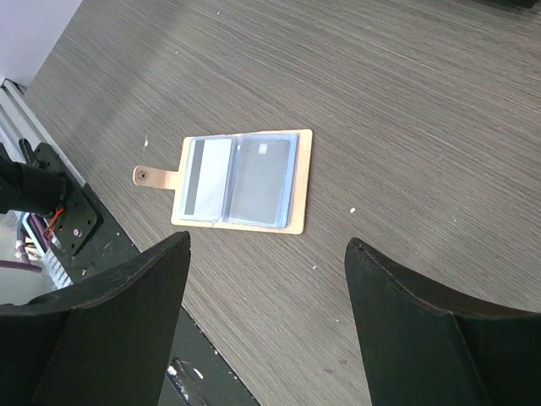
When pixel (231, 320) and pixel (8, 120) are compared by distance to the camera, the closer is pixel (231, 320).
The vector from pixel (431, 288) to pixel (231, 320) has a length of 0.270 metres.
The distance between the lens and pixel (368, 62) is 0.317 metres.
Pixel (480, 260) and pixel (424, 329) differ in depth, and the closer of them is pixel (424, 329).
Given pixel (320, 144) and pixel (431, 288), the farther one from the lens is pixel (320, 144).
Measured point to point, pixel (480, 260) and pixel (368, 62) are 0.203 metres apart.
